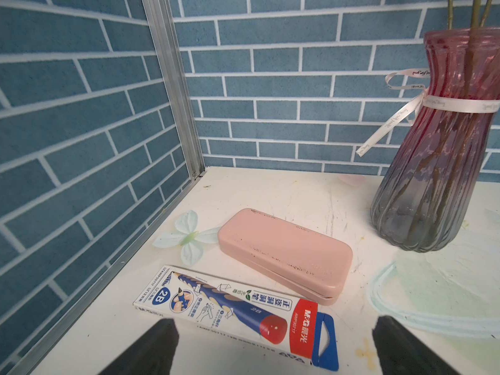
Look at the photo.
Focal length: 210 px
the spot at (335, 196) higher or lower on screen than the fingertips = Higher.
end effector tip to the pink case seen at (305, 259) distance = 0.140 meters.
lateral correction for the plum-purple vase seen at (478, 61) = Right.
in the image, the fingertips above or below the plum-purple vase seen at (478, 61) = Below.
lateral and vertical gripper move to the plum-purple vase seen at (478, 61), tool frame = 0.156 meters right, 0.105 meters up.
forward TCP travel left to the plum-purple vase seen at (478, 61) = 0.126 meters.
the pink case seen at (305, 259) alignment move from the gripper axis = 0.033 meters right, 0.070 meters down.
